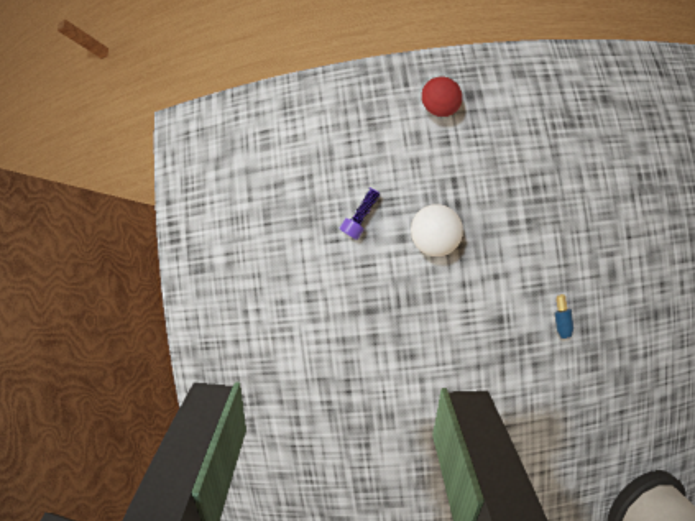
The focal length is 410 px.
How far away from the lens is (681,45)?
11.84 inches

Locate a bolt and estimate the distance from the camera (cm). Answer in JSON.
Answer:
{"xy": [359, 217], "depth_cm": 34.3}

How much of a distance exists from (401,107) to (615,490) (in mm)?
427

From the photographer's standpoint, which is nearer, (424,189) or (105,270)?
(424,189)

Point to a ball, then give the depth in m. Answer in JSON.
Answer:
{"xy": [436, 230], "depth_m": 0.304}

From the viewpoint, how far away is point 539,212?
32.9cm

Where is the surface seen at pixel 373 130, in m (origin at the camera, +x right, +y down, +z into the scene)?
(0.023, -0.116, 0.356)

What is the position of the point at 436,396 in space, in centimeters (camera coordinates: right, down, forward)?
(7.7, 11.8, 34.0)

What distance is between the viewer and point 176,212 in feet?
1.273

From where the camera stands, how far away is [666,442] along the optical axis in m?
0.297

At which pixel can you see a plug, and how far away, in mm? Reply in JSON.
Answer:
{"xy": [564, 318], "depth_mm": 309}

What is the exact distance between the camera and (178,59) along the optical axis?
1235 mm

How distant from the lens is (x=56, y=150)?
1328 mm

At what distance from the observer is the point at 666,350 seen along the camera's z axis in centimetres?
30.2

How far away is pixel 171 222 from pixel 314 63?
37.13 inches

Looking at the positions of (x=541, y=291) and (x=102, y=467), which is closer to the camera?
(x=541, y=291)

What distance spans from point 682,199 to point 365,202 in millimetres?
309

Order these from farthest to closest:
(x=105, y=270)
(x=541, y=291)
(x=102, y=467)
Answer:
(x=105, y=270) > (x=102, y=467) > (x=541, y=291)

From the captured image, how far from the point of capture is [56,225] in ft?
1.836

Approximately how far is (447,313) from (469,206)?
93mm
